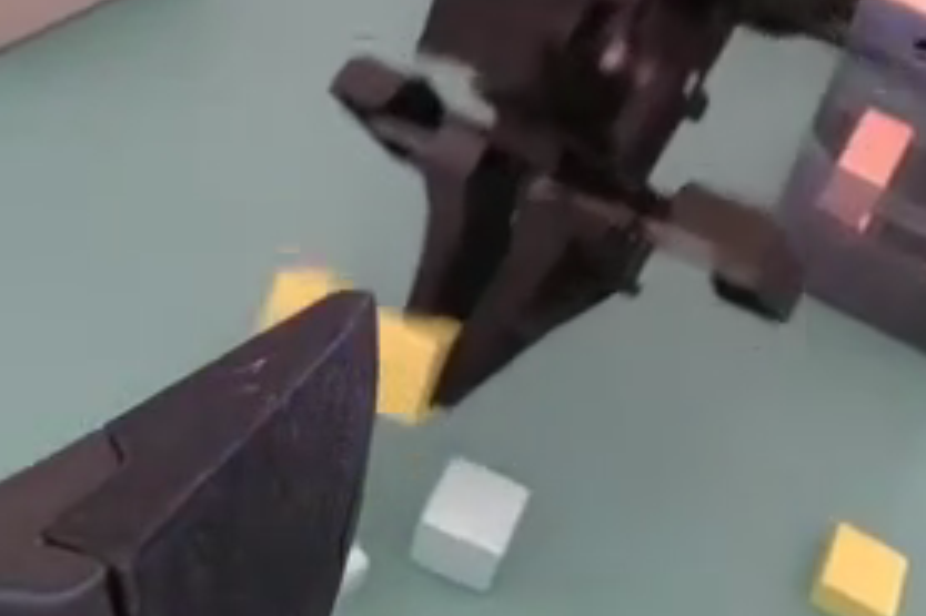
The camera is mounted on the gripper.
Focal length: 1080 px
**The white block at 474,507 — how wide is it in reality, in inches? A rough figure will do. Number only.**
1

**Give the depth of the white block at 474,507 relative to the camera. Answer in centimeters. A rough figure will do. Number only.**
37

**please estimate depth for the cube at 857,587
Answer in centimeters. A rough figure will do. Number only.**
40

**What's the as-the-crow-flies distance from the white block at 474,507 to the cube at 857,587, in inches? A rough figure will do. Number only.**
6

